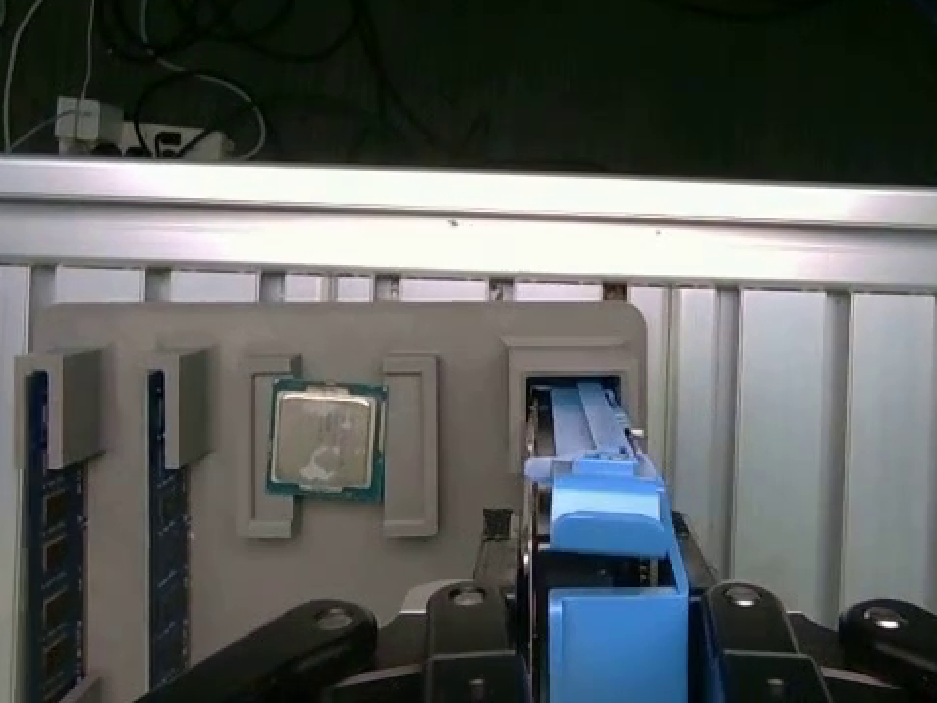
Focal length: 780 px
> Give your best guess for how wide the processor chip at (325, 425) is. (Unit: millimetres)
The width across the processor chip at (325, 425) works out to 35 millimetres.
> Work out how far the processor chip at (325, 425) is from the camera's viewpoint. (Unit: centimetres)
The range from the camera to the processor chip at (325, 425) is 25 centimetres.
